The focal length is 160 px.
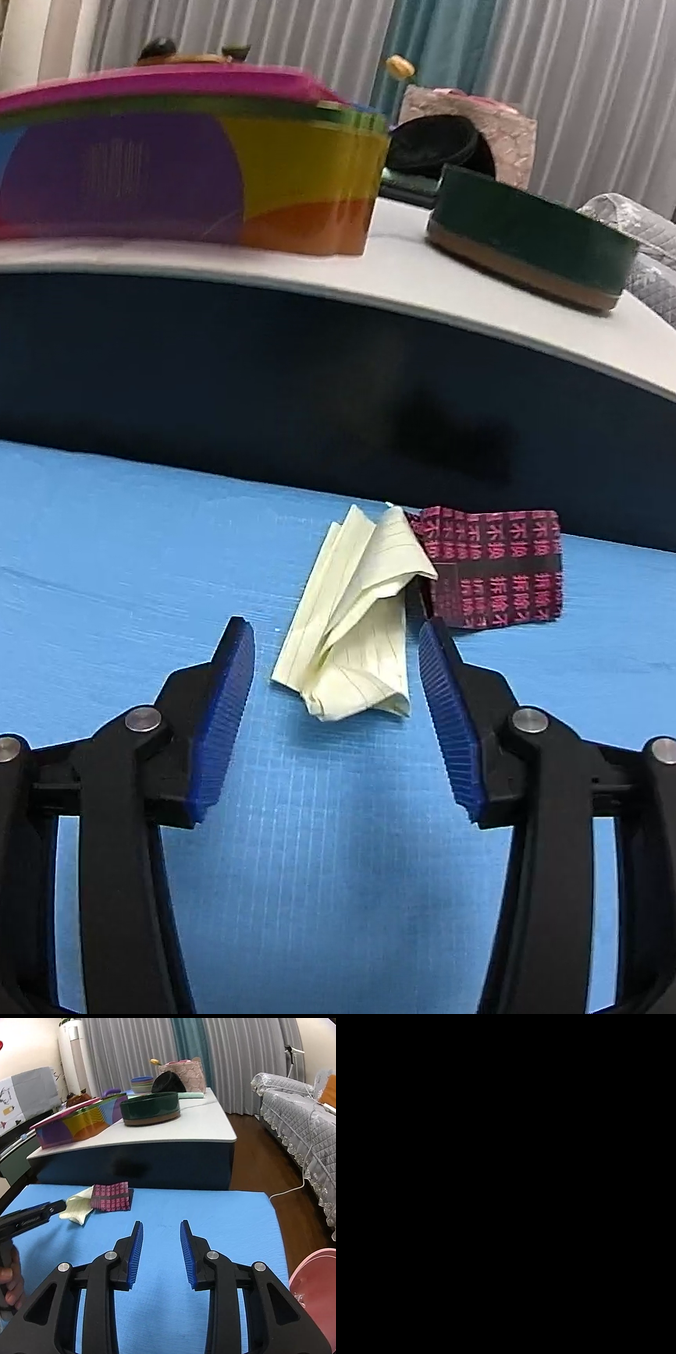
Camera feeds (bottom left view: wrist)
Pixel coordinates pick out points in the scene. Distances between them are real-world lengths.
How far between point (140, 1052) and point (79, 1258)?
2.213 meters

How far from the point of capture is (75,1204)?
9.92 inches

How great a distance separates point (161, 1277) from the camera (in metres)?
0.172

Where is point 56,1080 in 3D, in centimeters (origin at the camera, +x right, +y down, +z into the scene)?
(-131.5, -128.2, 122.9)

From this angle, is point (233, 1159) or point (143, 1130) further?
point (143, 1130)

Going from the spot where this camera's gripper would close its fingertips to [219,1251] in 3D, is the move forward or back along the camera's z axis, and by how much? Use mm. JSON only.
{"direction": "forward", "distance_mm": 61}

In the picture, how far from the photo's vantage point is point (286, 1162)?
0.859 m

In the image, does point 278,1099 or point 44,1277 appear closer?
point 44,1277

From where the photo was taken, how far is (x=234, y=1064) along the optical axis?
134.9cm

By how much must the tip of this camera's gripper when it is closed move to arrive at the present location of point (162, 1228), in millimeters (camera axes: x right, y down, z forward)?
(-4, 25, 104)

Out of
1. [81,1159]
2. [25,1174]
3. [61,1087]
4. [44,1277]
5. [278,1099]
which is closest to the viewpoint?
[44,1277]

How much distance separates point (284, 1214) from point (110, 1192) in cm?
69.2

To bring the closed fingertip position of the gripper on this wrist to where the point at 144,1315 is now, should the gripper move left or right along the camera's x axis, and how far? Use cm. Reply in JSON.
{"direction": "left", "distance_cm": 2.1}

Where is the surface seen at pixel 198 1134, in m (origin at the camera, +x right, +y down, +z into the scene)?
(0.051, -0.084, 0.247)

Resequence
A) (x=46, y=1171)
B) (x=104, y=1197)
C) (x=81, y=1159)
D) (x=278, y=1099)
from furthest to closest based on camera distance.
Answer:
(x=278, y=1099)
(x=46, y=1171)
(x=81, y=1159)
(x=104, y=1197)

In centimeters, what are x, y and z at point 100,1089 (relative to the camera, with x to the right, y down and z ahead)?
(-94.4, -137.9, 179.6)

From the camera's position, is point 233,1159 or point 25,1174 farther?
point 25,1174

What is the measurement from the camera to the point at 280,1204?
1.977ft

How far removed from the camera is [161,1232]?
0.227 meters

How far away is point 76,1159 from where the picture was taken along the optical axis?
0.310 metres

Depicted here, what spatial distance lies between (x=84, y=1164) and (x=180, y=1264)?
0.281 m

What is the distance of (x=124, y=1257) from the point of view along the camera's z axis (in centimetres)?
7.6

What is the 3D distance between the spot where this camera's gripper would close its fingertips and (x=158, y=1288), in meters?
0.091

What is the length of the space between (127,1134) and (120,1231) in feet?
0.593

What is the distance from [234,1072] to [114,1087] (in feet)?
5.193

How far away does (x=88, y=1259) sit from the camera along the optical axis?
198mm

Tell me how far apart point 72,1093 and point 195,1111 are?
40.4 centimetres
